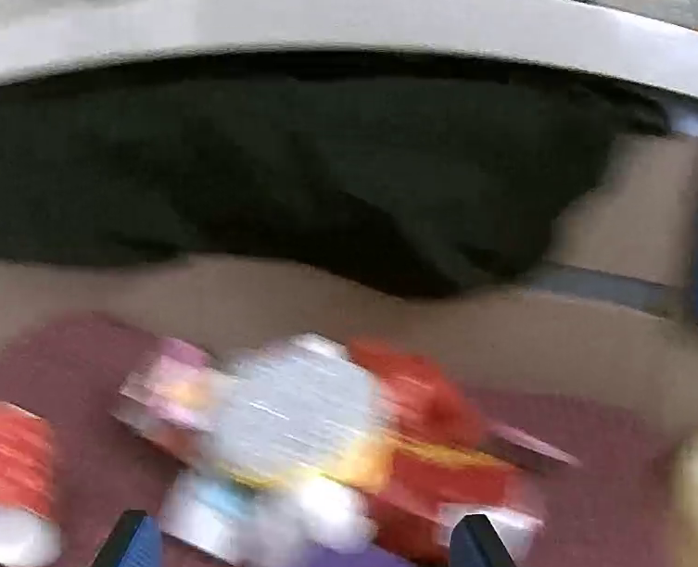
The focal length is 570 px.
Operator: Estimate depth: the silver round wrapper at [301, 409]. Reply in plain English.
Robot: That's 32.6 centimeters.
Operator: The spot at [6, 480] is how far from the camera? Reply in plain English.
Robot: I'd say 27.1 centimeters.
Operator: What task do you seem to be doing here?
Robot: Possibly picking up or sorting small items
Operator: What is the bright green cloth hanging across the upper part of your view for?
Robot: The cloth-like material there is black or very dark, not bright green, and its purpose isn't clear.
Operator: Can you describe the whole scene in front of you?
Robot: A blurry pile of colorful items, including a round silvery-grey one and several red, white and pink ones, sits on a dark maroon surface. Behind it is a brownish area with dark, cloth-like material draped under a pale curved edge. The tips of your two gripper fingers show at the bottom of the view.
